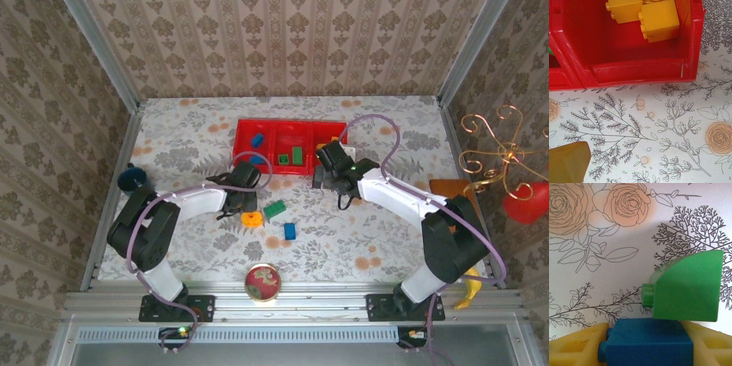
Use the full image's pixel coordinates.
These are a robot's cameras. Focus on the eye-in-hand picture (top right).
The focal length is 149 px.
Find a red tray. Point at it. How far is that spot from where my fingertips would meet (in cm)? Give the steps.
Where the fingertips would meet: at (664, 148), depth ~ 9.3 cm
Red tray: at (634, 72), depth ~ 15.2 cm
Forward = object depth - fingertip depth = 15.2 - 9.3 = 5.9 cm
Right of the fingertips ~ -2.9 cm
Down from the fingertips ~ -5.5 cm
Distance = sqrt(forward**2 + right**2 + down**2) = sqrt(5.9**2 + (-2.9)**2 + (-5.5)**2) = 8.6 cm
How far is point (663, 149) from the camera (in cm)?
18.0
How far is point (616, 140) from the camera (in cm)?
18.3
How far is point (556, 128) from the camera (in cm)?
18.7
